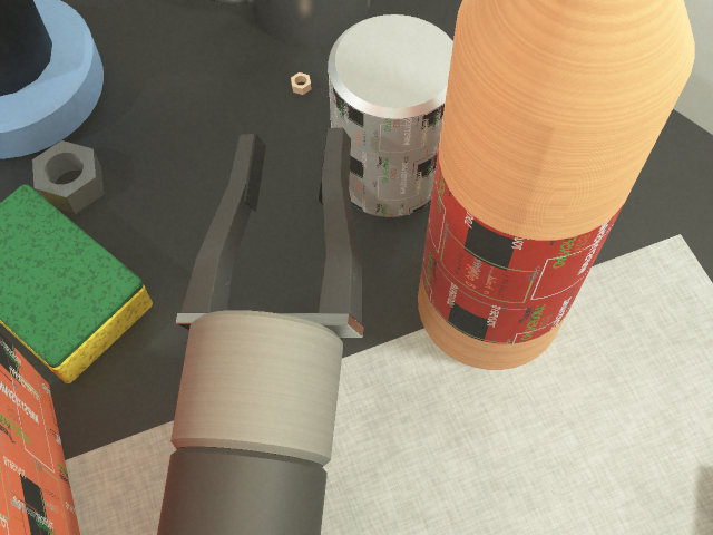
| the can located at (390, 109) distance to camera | 45.8 centimeters |
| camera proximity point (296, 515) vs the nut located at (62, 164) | Point (296, 515) |
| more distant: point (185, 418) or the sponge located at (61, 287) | The sponge located at (61, 287) |
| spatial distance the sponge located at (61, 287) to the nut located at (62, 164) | 10.6 centimeters |
